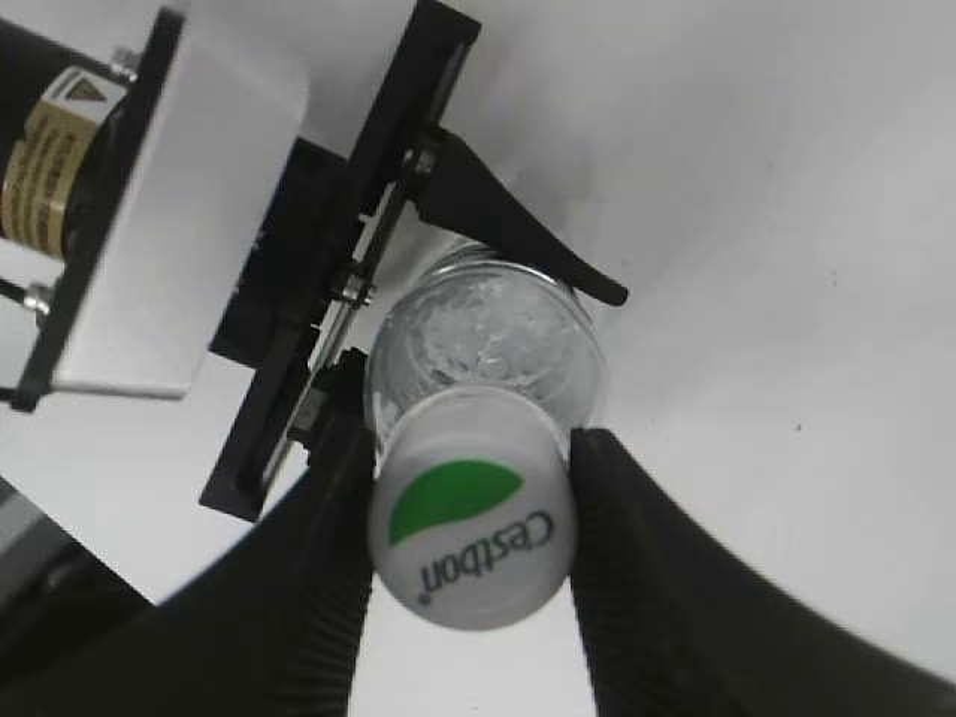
With view-space z negative in front of the camera, would the bottle located at (486, 362) or the cap located at (472, 526) have a z of smaller magnitude? Answer the cap located at (472, 526) or the bottle located at (486, 362).
the cap

Suppose a cable pulls the bottle located at (486, 362) and the cap located at (472, 526) toward the lens at the same speed. Does the cap located at (472, 526) arrive first?
yes

